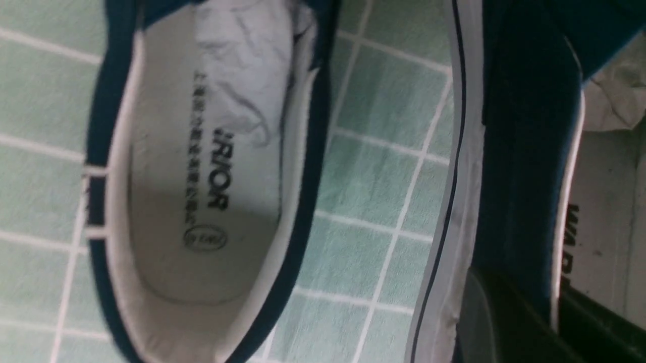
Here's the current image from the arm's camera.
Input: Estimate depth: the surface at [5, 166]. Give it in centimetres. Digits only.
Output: 18.5
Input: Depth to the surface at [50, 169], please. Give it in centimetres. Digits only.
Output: 18.8
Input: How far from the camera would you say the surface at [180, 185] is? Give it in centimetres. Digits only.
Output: 17.6
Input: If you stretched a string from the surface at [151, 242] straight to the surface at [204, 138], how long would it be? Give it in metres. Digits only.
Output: 0.045
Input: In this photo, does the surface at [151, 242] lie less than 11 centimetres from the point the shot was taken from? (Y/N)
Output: N.
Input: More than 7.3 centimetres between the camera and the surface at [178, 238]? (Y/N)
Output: Y.
